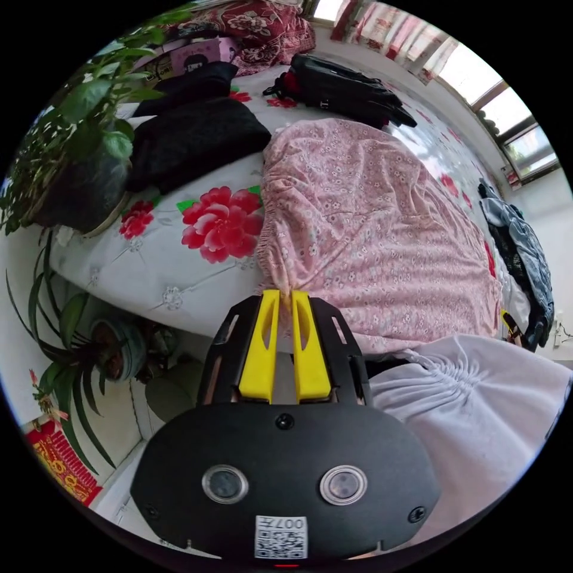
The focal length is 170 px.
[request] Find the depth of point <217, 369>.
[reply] 67mm
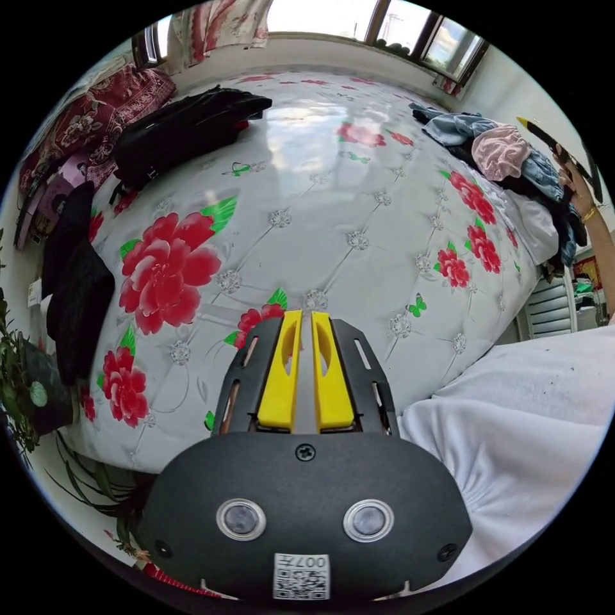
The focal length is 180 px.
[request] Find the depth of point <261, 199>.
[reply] 246mm
